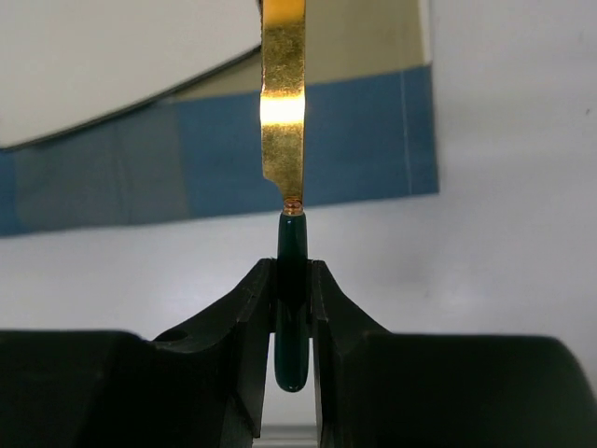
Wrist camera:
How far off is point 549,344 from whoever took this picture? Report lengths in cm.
3.3cm, roughly.
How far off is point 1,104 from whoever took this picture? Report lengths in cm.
26.4cm, roughly.
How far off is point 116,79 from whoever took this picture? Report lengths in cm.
25.6cm, roughly.
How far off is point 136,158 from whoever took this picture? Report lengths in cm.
27.3cm, roughly.
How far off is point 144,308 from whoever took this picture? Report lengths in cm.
30.7cm, roughly.
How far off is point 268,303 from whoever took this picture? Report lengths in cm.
11.5cm, roughly.
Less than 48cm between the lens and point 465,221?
Yes
